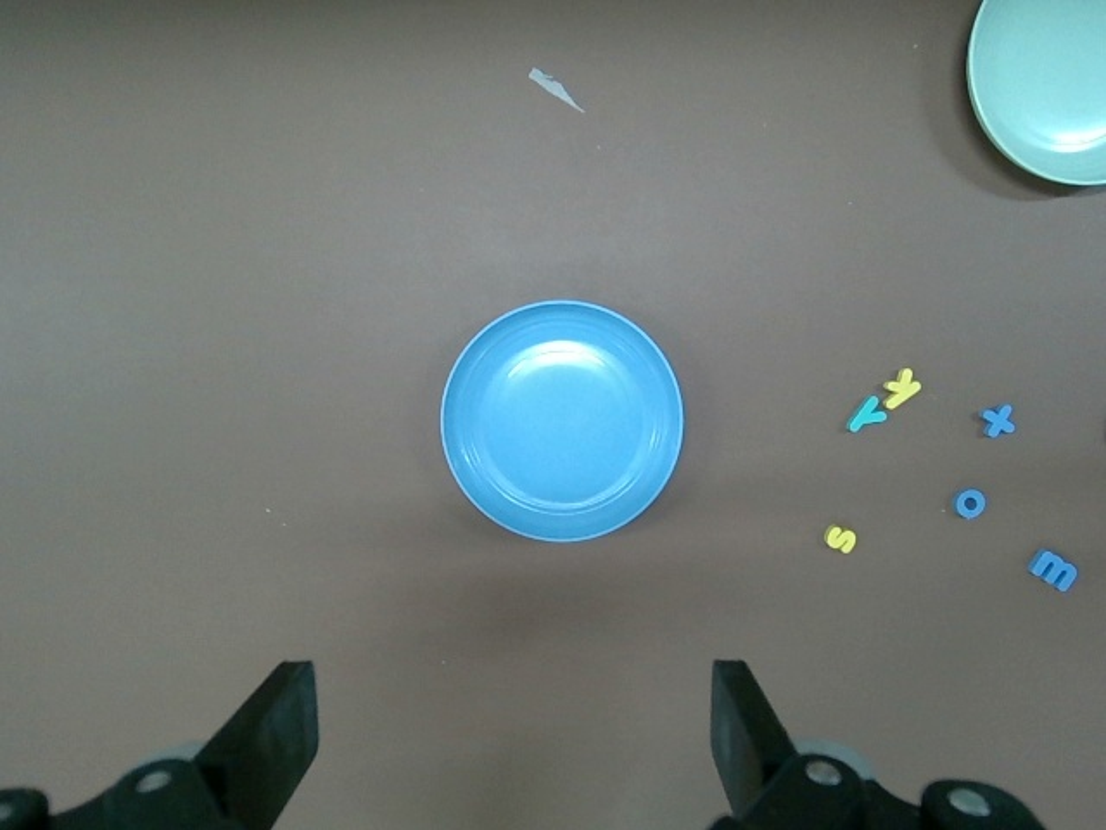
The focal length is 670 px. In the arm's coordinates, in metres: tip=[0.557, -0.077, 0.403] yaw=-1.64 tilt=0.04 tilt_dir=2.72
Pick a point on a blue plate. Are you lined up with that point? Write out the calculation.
Blue plate: at (562, 407)
Going straight down, the gripper lands at: (553, 436)
Offset right in the picture ≈ 0.008 m
Offset up in the picture ≈ 0.024 m
Picture right, in the arm's axes = (cos(yaw), sin(yaw)) = (cos(-1.64), sin(-1.64)) = (-0.069, -0.998)
Picture up, in the arm's axes = (-sin(yaw), cos(yaw)) = (0.998, -0.069)
Move = offset right × picture right + offset up × picture up = 0.008 × (-0.069, -0.998) + 0.024 × (0.998, -0.069) = (0.023, -0.010) m
Target = tip + move = (0.557, -0.077) + (0.023, -0.010) = (0.580, -0.087) m
Length of the move = √(0.023² + (-0.010)²) = 0.025 m
Lined up (within 0.02 m)? 0.025 ≥ 0.02, so no
